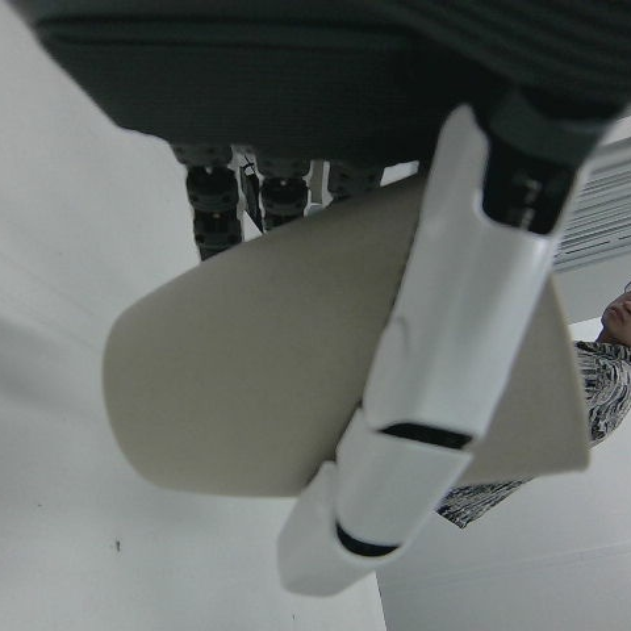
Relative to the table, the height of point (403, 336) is 22.8 centimeters.
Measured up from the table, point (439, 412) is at 23.0 centimeters.
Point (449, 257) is 23.7 centimeters above the table.
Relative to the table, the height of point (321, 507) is 20.6 centimeters.
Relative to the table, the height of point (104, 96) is 19.7 centimeters.
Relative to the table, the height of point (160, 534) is 0.0 centimeters.
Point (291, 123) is 22.1 centimeters above the table.
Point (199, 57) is 21.4 centimeters above the table.
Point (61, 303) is 0.0 centimeters above the table.
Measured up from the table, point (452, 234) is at 23.8 centimeters.
